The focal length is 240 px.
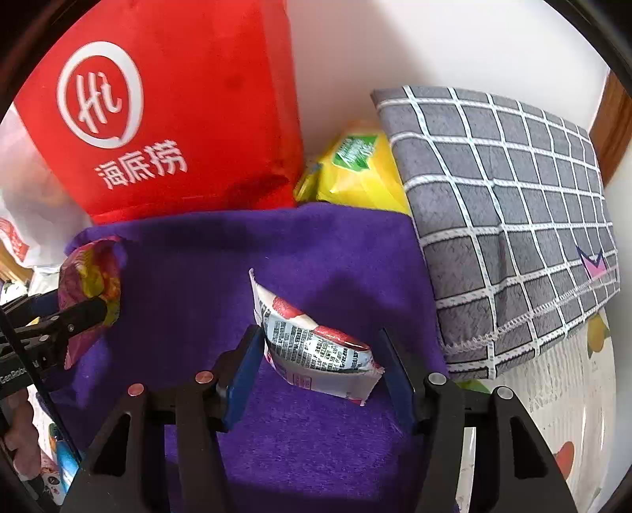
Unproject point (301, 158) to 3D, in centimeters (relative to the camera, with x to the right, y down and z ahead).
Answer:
(-1.7, -9.5, 19.4)

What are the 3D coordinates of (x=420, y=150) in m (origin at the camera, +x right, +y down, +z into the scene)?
(0.070, -0.084, 0.147)

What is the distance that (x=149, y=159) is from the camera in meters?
0.122

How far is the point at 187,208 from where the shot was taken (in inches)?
6.54

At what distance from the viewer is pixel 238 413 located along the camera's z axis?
0.067 metres

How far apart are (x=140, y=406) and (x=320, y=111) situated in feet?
0.833

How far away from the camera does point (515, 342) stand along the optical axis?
114 mm

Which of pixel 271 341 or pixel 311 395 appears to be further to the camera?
pixel 311 395

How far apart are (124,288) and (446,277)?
0.853 feet

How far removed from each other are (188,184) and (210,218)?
0.104 ft

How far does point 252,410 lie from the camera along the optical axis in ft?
0.425

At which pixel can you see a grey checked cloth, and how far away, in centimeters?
(506, 221), 14.1 centimeters

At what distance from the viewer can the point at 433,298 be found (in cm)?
13.1

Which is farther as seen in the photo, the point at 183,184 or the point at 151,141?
the point at 183,184

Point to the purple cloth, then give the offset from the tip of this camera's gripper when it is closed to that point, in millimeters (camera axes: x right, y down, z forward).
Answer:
(316, 257), offset (-4, -45, 43)

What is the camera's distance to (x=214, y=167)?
137 mm

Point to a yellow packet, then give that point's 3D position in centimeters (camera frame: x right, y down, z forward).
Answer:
(356,170), at (2.5, -7.2, 16.6)

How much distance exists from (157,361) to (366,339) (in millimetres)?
153

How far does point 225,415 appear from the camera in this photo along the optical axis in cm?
6.0
